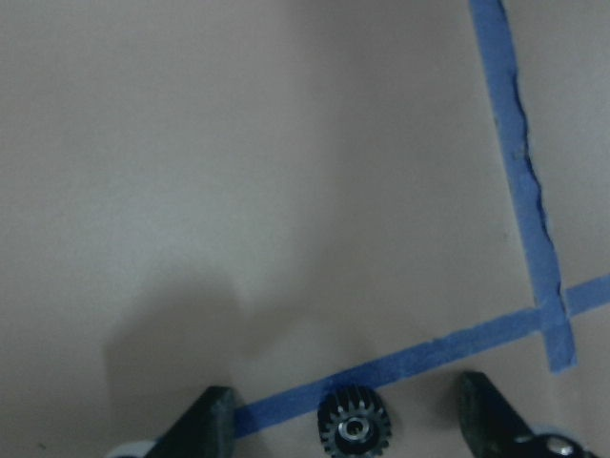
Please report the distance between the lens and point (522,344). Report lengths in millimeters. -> It's 143 millimeters away.
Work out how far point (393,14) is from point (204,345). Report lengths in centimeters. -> That's roughly 10.8 centimeters.
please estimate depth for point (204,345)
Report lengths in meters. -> It's roughly 0.133 meters from the lens.
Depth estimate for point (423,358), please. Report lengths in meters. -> Somewhere near 0.141 meters.
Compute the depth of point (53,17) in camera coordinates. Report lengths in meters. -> It's 0.112 meters away.
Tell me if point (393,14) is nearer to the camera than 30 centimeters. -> yep
